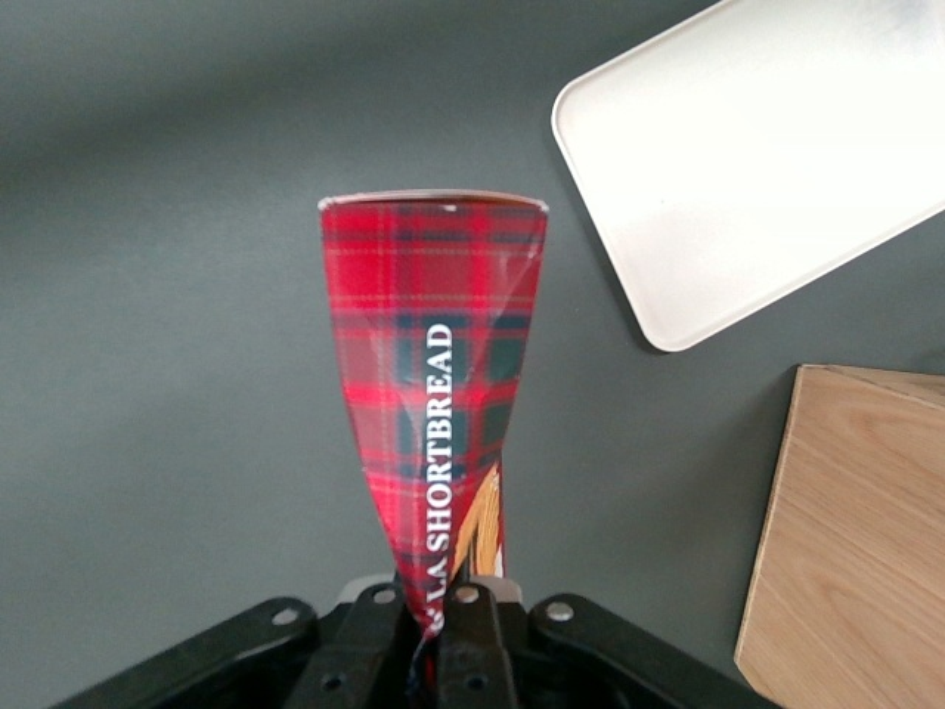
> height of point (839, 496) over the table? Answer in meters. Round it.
Around 0.09 metres.
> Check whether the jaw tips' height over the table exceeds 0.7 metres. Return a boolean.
False.
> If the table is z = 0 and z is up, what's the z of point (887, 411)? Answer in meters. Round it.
Around 0.12 metres.
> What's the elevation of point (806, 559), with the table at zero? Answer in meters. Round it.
Around 0.07 metres.
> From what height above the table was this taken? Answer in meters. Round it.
Around 0.52 metres.
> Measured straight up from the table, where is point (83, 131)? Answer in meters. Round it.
Around 0.00 metres.
